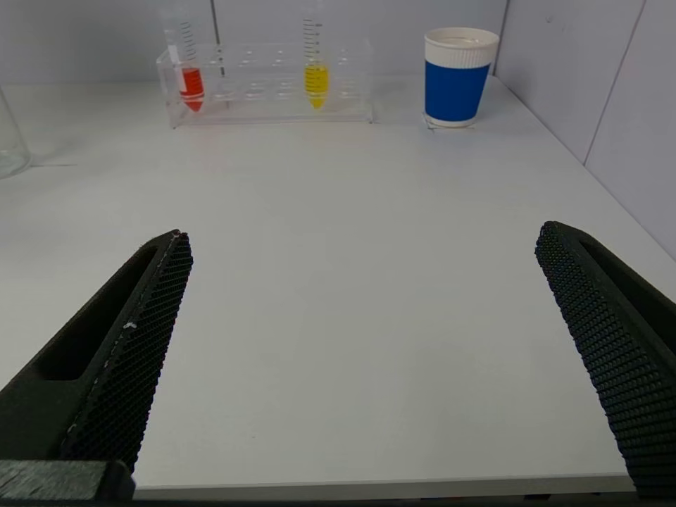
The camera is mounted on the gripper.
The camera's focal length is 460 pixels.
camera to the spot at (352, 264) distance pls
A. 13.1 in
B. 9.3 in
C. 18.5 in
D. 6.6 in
A
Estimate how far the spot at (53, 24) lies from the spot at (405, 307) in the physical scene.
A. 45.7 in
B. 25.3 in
B
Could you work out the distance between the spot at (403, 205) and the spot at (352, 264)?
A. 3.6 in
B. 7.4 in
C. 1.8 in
A
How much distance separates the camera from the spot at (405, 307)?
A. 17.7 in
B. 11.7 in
B
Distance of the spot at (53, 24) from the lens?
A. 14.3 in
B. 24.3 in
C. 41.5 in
B
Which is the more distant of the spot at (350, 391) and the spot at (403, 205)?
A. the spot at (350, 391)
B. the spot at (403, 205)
B
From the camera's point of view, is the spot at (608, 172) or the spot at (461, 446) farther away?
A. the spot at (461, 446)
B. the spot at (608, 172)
B
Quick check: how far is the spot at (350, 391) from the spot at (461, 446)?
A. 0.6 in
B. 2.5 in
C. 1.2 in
B
